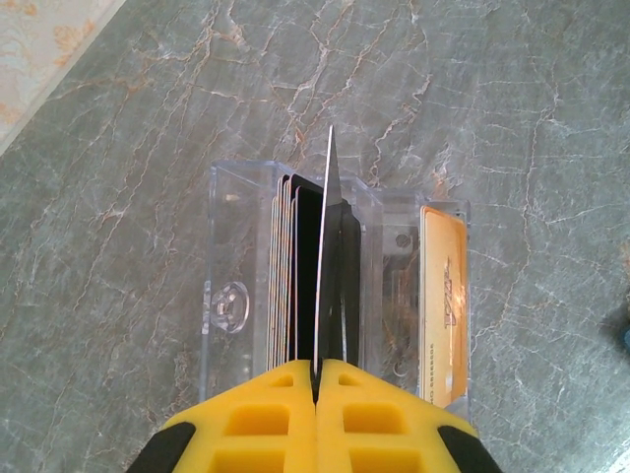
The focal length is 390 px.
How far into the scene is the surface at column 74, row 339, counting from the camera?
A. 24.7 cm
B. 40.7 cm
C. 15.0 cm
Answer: A
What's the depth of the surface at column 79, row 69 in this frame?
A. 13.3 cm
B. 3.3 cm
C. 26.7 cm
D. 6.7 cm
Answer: C
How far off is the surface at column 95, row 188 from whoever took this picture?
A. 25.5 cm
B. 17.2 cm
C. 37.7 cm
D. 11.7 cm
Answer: A
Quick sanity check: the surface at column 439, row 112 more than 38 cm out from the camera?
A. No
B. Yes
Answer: A
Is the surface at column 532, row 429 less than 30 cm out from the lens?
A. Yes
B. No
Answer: A
